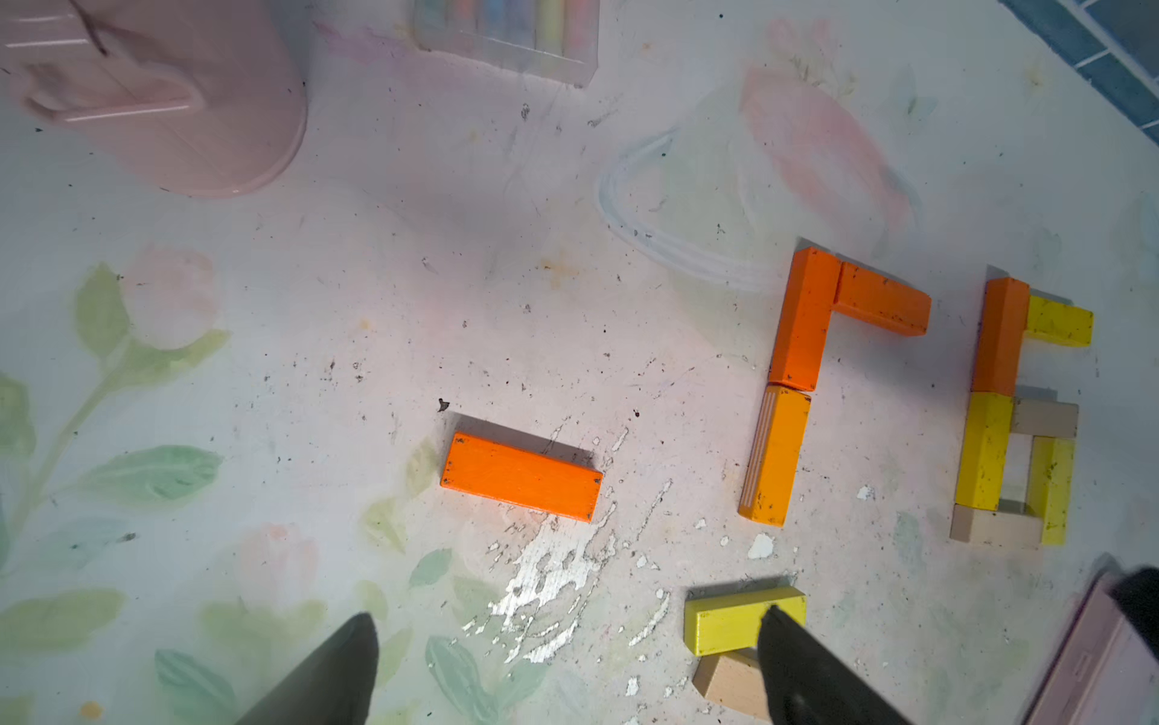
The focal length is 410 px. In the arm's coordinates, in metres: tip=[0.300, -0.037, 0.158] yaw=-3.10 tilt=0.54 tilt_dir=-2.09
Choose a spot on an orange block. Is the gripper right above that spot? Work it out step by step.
Orange block: at (489, 469)
Where the gripper would land: (493, 482)
Error right in the image ≈ -0.002 m
Error up in the image ≈ 0.007 m
Image right, in the arm's axes = (cos(yaw), sin(yaw)) = (cos(-3.10), sin(-3.10)) = (-0.999, -0.042)
Image up, in the arm's axes = (-sin(yaw), cos(yaw)) = (0.042, -0.999)
Move = error right × image right + error up × image up = -0.002 × (-0.999, -0.042) + 0.007 × (0.042, -0.999) = (0.002, -0.007) m
New position = tip + move = (0.300, -0.037) + (0.002, -0.007) = (0.302, -0.044) m
Distance to move = √(0.002² + (-0.007)²) = 0.007 m
Lined up (within 0.02 m)? 0.007 < 0.02, so yes
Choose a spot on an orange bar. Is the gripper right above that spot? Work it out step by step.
Orange bar: at (875, 300)
Where the gripper would land: (493, 482)
Error right in the image ≈ 0.273 m
Error up in the image ≈ 0.105 m
Image right, in the arm's axes = (cos(yaw), sin(yaw)) = (cos(-3.10), sin(-3.10)) = (-0.999, -0.042)
Image up, in the arm's axes = (-sin(yaw), cos(yaw)) = (0.042, -0.999)
Move = error right × image right + error up × image up = 0.273 × (-0.999, -0.042) + 0.105 × (0.042, -0.999) = (-0.268, -0.116) m
New position = tip + move = (0.300, -0.037) + (-0.268, -0.116) = (0.032, -0.153) m
Distance to move = √((-0.268)² + (-0.116)²) = 0.292 m
Lined up (within 0.02 m)? 0.292 ≥ 0.02, so no
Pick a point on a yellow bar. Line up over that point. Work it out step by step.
Yellow bar: at (722, 620)
Where the gripper would land: (493, 482)
Error right in the image ≈ 0.148 m
Error up in the image ≈ -0.096 m
Image right, in the arm's axes = (cos(yaw), sin(yaw)) = (cos(-3.10), sin(-3.10)) = (-0.999, -0.042)
Image up, in the arm's axes = (-sin(yaw), cos(yaw)) = (0.042, -0.999)
Move = error right × image right + error up × image up = 0.148 × (-0.999, -0.042) + (-0.096) × (0.042, -0.999) = (-0.152, 0.090) m
New position = tip + move = (0.300, -0.037) + (-0.152, 0.090) = (0.148, 0.053) m
Distance to move = √((-0.152)² + 0.090²) = 0.177 m
Lined up before moving (within 0.02 m)? 0.177 ≥ 0.02, so no
